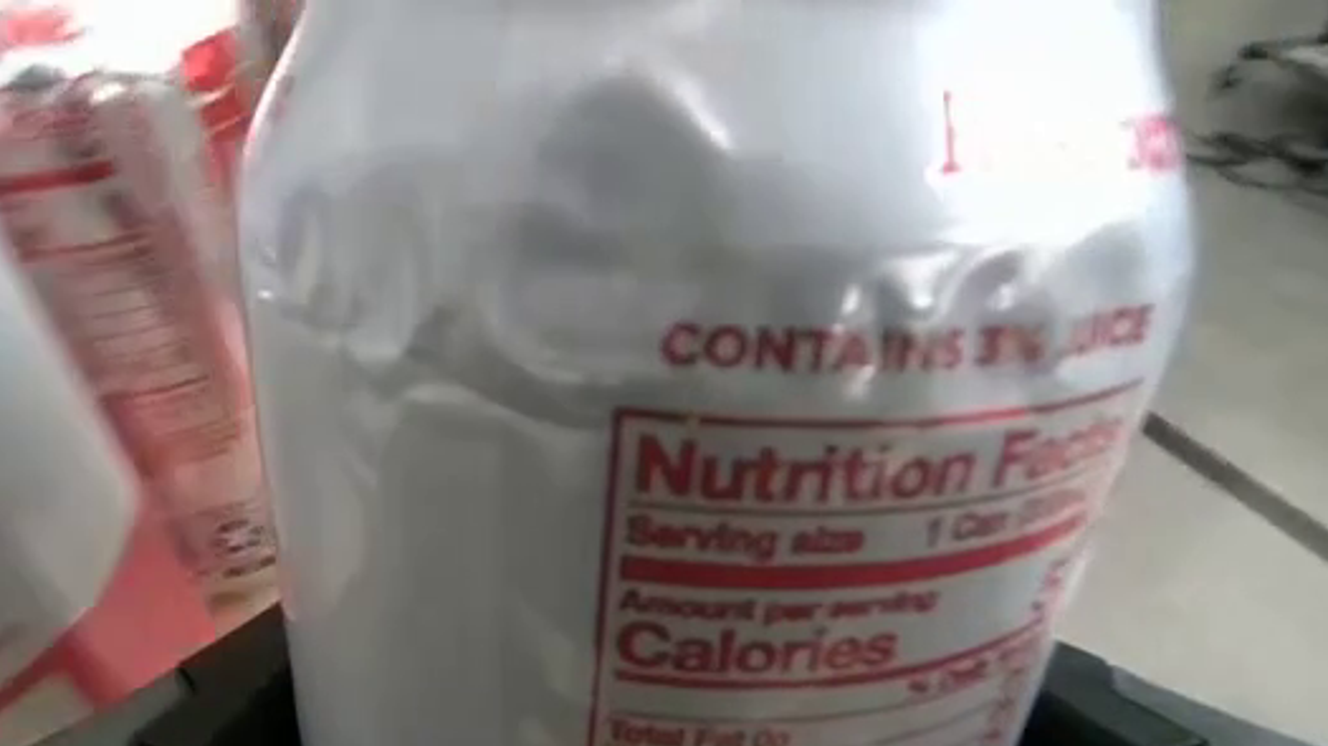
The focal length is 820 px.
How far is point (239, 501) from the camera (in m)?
0.15
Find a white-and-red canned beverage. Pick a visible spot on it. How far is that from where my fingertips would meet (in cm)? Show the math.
Where the fingertips would meet: pixel (632, 597), depth ≈ 10.9 cm
White-and-red canned beverage: pixel (722, 266), depth ≈ 4.6 cm
Ahead = object depth - fingertip depth = 4.6 - 10.9 = -6.3 cm
Right of the fingertips ≈ -0.1 cm
Down from the fingertips ≈ -2.9 cm
Distance = √(ahead² + right² + down²) = √((-6.3)² + (-0.1)² + (-2.9)²) = 6.9 cm
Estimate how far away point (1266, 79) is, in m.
2.42
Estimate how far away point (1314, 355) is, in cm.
173.7
